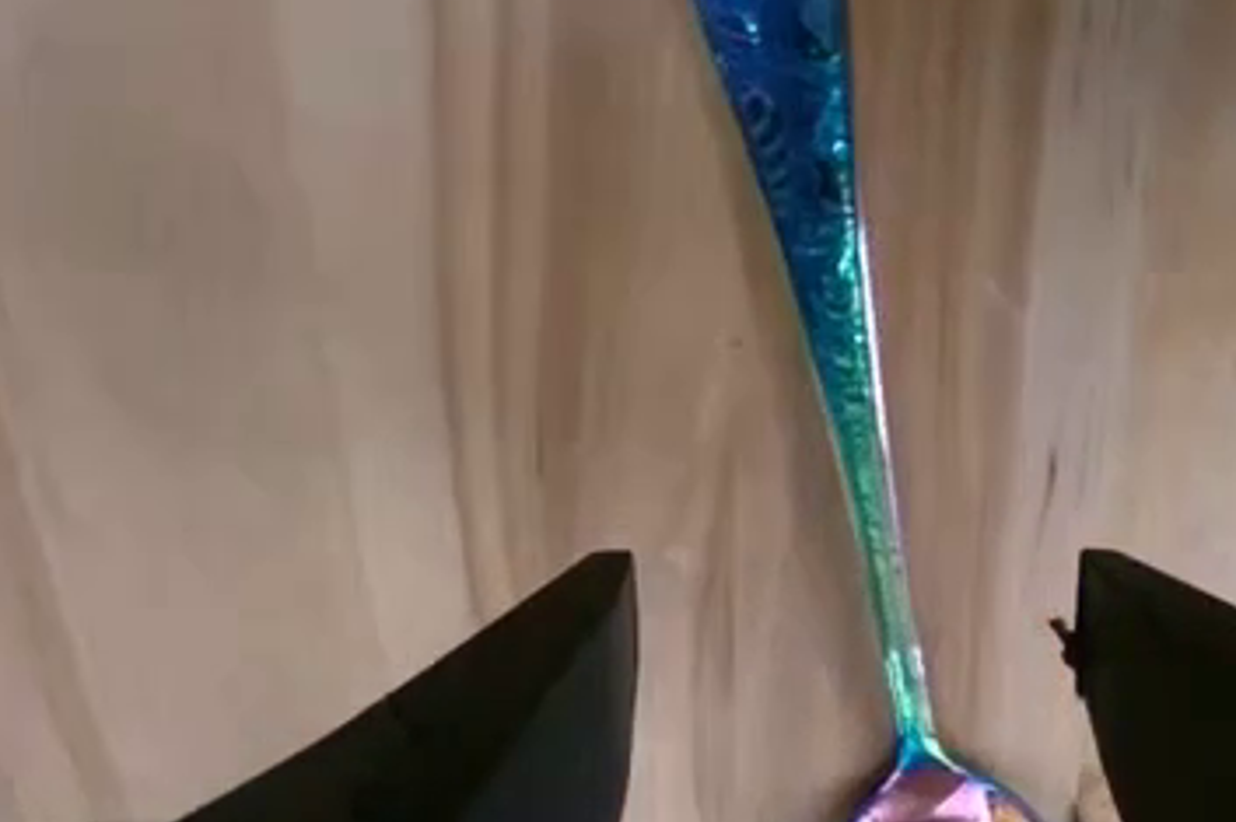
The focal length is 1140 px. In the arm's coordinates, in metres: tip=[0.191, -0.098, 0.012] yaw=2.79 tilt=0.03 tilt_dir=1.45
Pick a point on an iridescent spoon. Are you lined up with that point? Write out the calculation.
Iridescent spoon: at (831, 334)
Going straight down, the gripper lands at: (856, 490)
Error right in the picture ≈ -0.003 m
Error up in the picture ≈ 0.019 m
Picture right, in the arm's axes = (cos(yaw), sin(yaw)) = (cos(2.79), sin(2.79)) = (-0.939, 0.344)
Picture up, in the arm's axes = (-sin(yaw), cos(yaw)) = (-0.344, -0.939)
Move = error right · picture right + error up · picture up = -0.003 · (-0.939, 0.344) + 0.019 · (-0.344, -0.939) = (-0.004, -0.019) m
Goal = tip + move = (0.191, -0.098) + (-0.004, -0.019) = (0.187, -0.117) m
Distance to move = √((-0.004)² + (-0.019)²) = 0.019 m
Lined up (within 0.02 m)? 0.019 < 0.02, so yes
